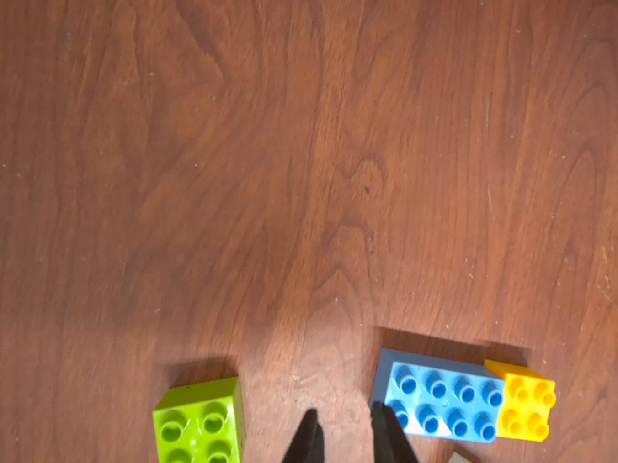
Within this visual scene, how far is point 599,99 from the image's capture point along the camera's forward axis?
6.33 inches

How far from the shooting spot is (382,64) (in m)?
0.154

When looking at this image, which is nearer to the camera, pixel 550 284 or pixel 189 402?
pixel 189 402

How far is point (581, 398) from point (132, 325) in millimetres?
253

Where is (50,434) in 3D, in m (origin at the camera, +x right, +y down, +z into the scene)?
(-0.111, 0.083, 0.150)

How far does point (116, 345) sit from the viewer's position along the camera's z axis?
0.151 metres

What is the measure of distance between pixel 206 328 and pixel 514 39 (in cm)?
21.5

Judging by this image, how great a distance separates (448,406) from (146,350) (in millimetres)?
145

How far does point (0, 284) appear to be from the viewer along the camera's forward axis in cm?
14.8

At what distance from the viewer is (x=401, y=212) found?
6.16 inches

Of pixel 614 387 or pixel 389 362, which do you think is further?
pixel 614 387

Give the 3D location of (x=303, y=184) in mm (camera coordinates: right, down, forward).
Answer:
(-2, -21, 153)

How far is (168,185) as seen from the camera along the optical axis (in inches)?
5.91

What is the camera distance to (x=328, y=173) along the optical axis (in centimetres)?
15.4

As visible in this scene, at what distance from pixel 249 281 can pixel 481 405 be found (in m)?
0.130

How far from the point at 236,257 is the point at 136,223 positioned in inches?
1.75

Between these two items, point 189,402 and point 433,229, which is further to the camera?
point 433,229

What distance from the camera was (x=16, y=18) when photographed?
146mm

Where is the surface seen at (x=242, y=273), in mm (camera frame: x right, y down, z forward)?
(-31, 19, 153)

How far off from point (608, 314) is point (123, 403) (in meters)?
0.270

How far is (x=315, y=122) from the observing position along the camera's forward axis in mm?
153
